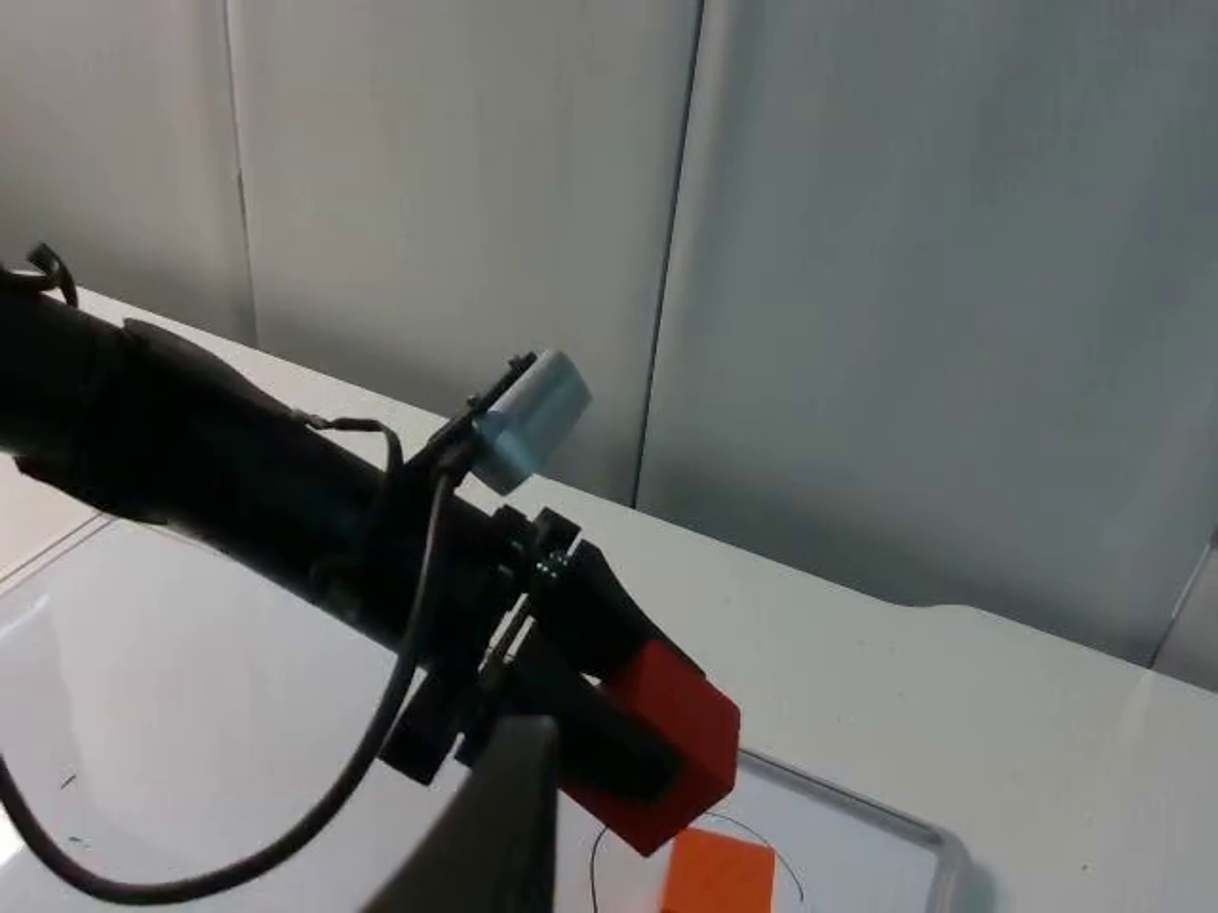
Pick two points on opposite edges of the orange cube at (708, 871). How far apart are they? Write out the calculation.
Physical size ≈ 4.8 cm
Edge pixels: (668, 871), (773, 871)
Size in pixels = 773 - 668 = 105 px
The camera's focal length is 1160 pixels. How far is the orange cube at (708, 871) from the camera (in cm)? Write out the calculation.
Depth = focal length · physical size / size in pixels = 1160 · 4.8 / 105 = 53.0 cm
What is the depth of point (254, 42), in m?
0.895
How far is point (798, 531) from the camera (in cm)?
89.1
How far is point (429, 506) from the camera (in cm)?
40.5
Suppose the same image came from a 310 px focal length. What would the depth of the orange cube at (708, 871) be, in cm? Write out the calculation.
Depth = focal length · physical size / size in pixels = 310 · 4.8 / 105 = 14.2 cm
